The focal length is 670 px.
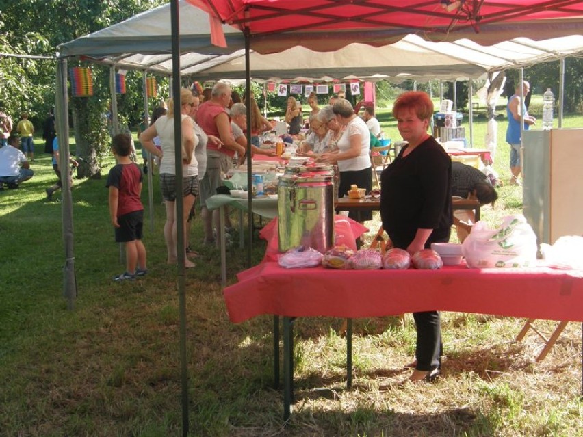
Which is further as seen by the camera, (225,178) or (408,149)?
(225,178)

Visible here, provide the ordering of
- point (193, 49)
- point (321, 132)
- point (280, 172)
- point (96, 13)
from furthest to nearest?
point (96, 13) > point (321, 132) > point (280, 172) > point (193, 49)

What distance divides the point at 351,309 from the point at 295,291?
262 millimetres

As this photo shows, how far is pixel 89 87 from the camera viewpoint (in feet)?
21.4

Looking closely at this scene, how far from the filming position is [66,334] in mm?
4832

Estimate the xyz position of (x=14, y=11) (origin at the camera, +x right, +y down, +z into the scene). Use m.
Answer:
(-6.15, -4.58, 14.80)

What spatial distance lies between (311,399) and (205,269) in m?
3.14

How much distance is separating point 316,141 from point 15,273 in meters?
3.69

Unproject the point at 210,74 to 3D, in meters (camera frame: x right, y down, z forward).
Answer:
(-1.42, -2.52, 11.71)

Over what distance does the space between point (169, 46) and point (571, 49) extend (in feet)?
15.7

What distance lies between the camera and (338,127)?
7.00 meters

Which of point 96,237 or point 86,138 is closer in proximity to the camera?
point 96,237

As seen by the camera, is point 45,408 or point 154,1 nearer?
point 45,408

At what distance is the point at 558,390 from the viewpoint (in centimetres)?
373

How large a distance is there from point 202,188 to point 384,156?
6817 mm

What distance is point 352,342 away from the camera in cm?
453

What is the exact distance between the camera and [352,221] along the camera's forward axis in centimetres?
462

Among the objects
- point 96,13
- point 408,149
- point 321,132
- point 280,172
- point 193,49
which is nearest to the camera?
point 408,149

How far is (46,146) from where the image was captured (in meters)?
21.8

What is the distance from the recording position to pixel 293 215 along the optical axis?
334 centimetres

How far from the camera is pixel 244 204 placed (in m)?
5.64

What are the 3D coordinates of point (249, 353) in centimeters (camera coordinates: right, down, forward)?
(-28, 88, 438)

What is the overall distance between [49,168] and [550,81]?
35.1 meters
